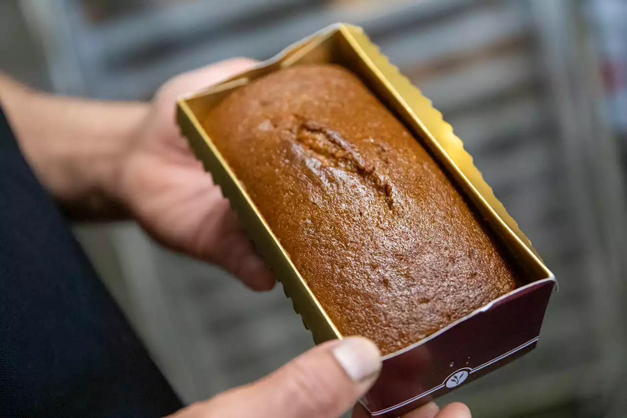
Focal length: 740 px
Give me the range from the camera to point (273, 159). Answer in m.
0.334
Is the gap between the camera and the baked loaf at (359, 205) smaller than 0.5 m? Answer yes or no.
Yes.
